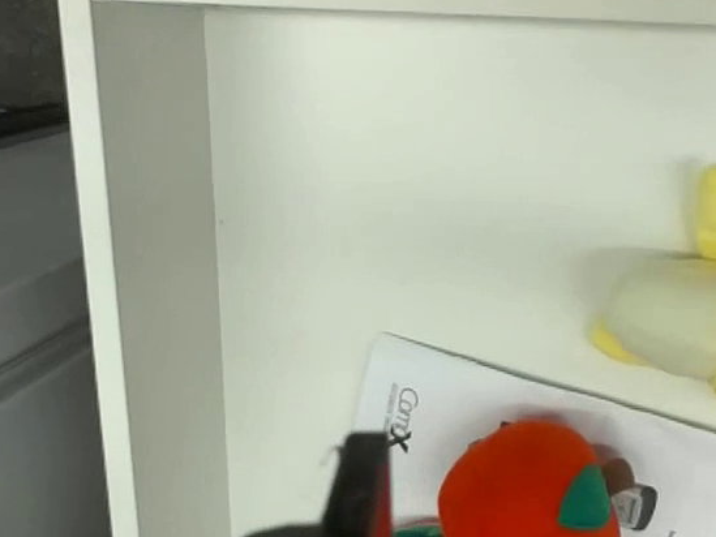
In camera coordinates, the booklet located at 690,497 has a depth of 0.45 metres.
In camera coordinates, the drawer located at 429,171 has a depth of 0.45 metres.
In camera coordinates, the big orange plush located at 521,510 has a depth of 0.39 metres.
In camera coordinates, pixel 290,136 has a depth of 0.47 metres.
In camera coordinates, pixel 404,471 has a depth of 0.50 metres.
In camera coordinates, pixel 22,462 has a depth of 0.55 metres.
